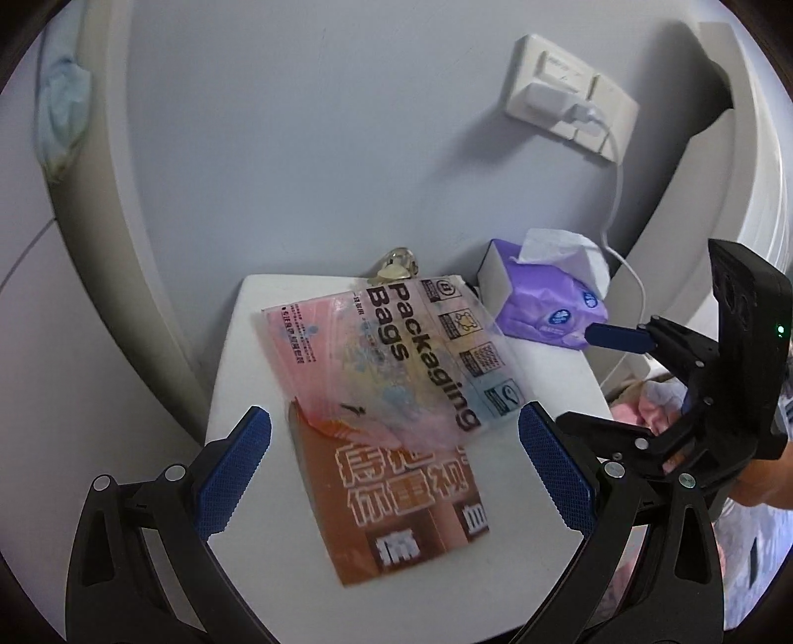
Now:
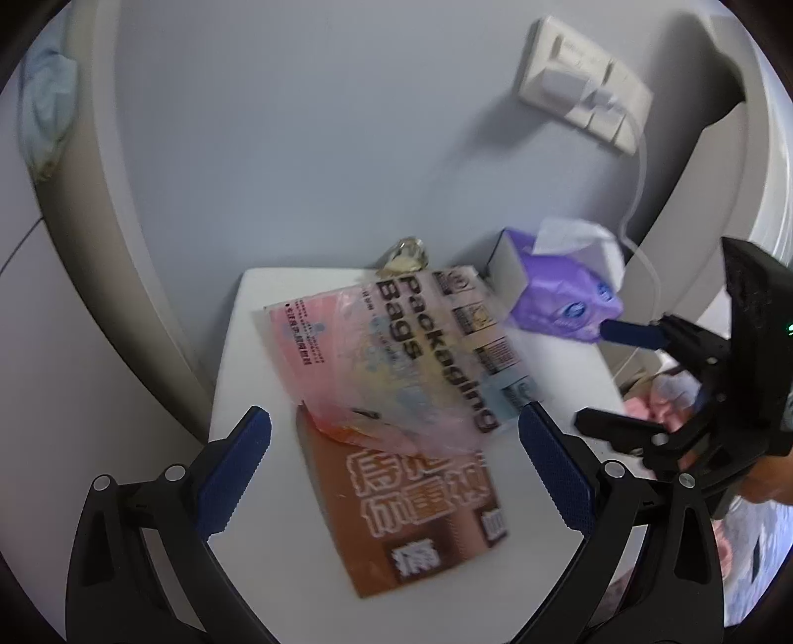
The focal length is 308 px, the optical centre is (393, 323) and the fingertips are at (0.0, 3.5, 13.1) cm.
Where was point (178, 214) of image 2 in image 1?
[183, 220]
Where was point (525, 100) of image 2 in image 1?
[510, 114]
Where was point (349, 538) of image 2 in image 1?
[335, 527]
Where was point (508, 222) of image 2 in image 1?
[495, 233]
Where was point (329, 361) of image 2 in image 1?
[320, 360]
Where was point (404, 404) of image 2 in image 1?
[390, 402]
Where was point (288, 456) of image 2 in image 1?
[280, 449]
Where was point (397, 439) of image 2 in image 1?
[382, 434]
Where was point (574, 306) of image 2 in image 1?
[559, 312]
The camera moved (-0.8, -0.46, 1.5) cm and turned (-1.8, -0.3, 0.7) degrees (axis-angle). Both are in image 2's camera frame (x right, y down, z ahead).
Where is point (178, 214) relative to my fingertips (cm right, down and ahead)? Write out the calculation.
Same point in image 1: (183, 220)
Lens distortion: too large to triangulate
Depth by eye ~ 21.3 cm
Right of the camera ~ -19.3 cm
Down from the camera ~ -9.8 cm
From the fingertips = (right, down, depth) - fingertips = (-19.3, -9.8, 21.3) - (0.0, 3.5, 13.1) = (-19.3, -13.3, 8.2) cm
Between the fingers? no
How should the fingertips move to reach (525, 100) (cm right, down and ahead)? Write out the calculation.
Same point in image 1: (510, 114)
Lens distortion: too large to triangulate
Depth by eye ~ 19.1 cm
Right of the camera ~ 11.1 cm
Down from the camera ~ -18.9 cm
From the fingertips = (right, down, depth) - fingertips = (11.1, -18.9, 19.1) - (0.0, 3.5, 13.1) = (11.1, -22.4, 6.0) cm
Between the fingers? no
